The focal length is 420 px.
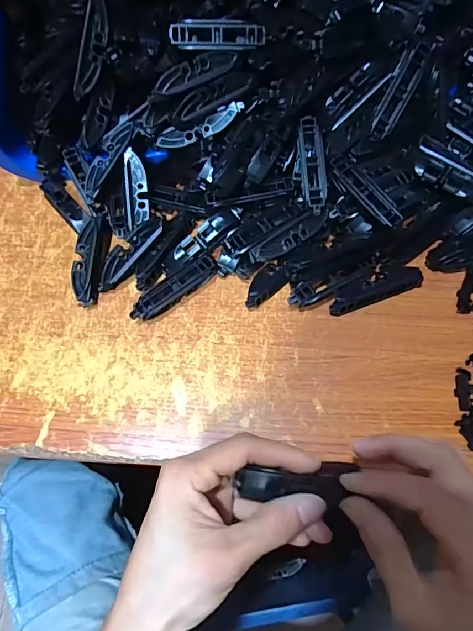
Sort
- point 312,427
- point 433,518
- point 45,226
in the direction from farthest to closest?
point 45,226
point 312,427
point 433,518

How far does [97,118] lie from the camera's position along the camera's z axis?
1.217ft

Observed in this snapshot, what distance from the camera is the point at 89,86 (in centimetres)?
36.0

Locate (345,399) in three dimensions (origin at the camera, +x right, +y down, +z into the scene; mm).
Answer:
(83, 64, 321)

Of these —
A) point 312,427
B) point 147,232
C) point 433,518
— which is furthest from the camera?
point 147,232

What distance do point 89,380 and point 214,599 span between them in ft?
0.623

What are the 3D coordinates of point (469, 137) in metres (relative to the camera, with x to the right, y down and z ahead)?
(0.200, -0.152, 0.359)

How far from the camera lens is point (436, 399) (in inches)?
12.59

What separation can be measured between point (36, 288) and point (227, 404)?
0.637ft

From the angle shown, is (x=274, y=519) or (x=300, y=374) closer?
(x=274, y=519)

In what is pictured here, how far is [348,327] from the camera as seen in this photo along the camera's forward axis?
1.120 ft

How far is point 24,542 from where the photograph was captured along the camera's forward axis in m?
0.450

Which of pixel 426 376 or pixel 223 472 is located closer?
pixel 223 472

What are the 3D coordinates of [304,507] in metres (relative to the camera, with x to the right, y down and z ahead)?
(0.033, 0.094, 0.205)

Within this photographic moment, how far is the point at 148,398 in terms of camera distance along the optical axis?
32.4 cm

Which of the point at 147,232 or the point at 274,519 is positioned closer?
the point at 274,519

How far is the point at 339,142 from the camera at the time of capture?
352 mm

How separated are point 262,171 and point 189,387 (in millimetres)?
182

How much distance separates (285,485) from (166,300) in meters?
0.183

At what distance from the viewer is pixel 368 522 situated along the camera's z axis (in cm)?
20.7

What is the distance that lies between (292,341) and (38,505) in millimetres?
355

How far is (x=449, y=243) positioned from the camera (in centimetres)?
35.2

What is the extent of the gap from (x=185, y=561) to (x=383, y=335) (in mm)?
225
